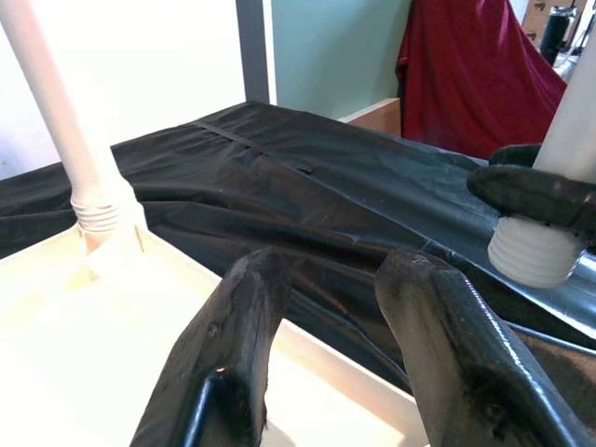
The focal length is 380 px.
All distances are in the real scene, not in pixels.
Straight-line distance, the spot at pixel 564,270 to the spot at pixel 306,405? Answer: 16.8 cm
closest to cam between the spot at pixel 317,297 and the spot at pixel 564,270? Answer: The spot at pixel 564,270
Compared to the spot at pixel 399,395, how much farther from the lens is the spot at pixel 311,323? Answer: 8.1 cm
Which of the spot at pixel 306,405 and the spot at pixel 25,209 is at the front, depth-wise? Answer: The spot at pixel 306,405
